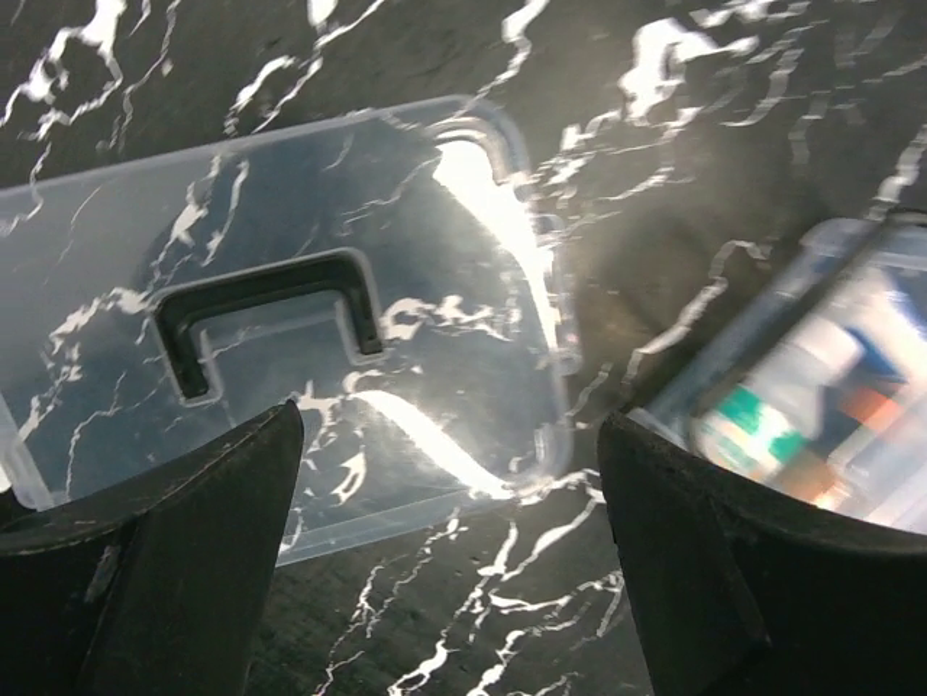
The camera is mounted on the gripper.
1. Which side of the frame should the lid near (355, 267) be slid toward to align with the gripper?
right
2. Determine whether the dark handle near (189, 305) lies to the left or right of the gripper fingers in image coordinates.
left
